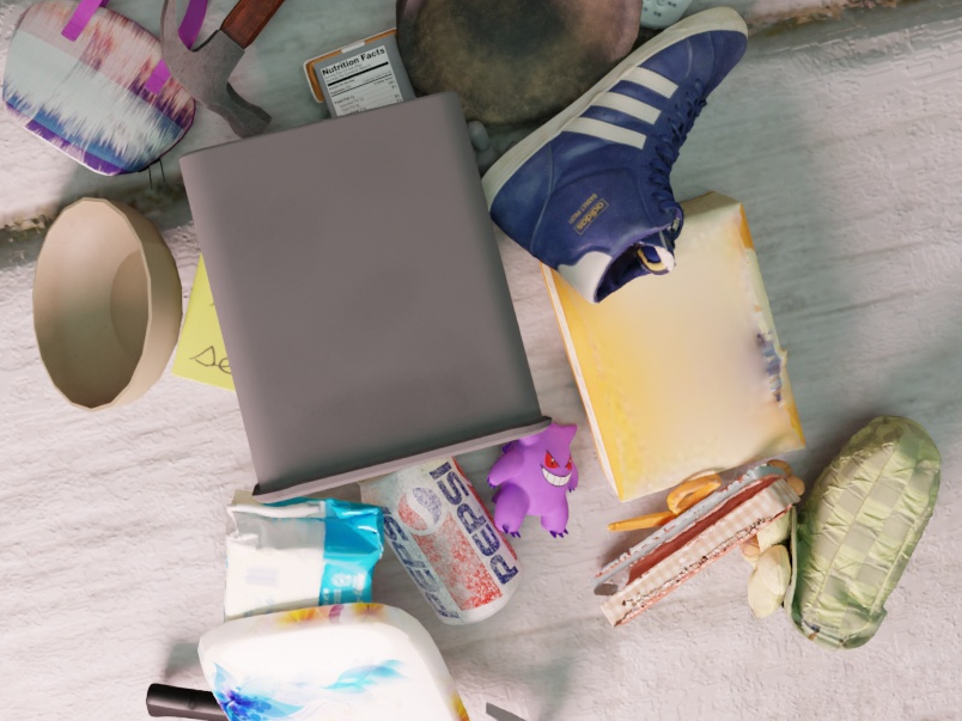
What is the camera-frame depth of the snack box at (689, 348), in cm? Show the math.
Opposite edges: (685, 201), (763, 460)
Actual span across the line of sight: about 20.1 cm
Span in the image = sqrt((763 - 685)^2 + (460 - 201)^2) = 270 px
Focal length: about 1100 px
Distance from the camera = focal length * actual span / span in the image = 1100 * 20.1 / 270 = 81.9 cm
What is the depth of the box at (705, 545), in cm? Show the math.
Opposite edges: (600, 608), (797, 479)
Actual span across the line of sight: about 17.7 cm
Span in the image = sqrt((797 - 600)^2 + (608 - 479)^2) = 235 px
Distance from the camera = focal length * actual span / span in the image = 1100 * 17.7 / 235 = 82.9 cm
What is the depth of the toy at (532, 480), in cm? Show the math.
Opposite edges: (553, 423), (553, 537)
Actual span across the line of sight: about 8.8 cm
Span in the image = 537 - 423 = 114 px
Distance from the camera = focal length * actual span / span in the image = 1100 * 8.8 / 114 = 84.9 cm
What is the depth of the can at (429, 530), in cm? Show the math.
Opposite edges: (400, 470), (494, 614)
Actual span across the line of sight: about 13.2 cm
Span in the image = sqrt((494 - 400)^2 + (614 - 470)^2) = 172 px
Distance from the camera = focal length * actual span / span in the image = 1100 * 13.2 / 172 = 84.4 cm
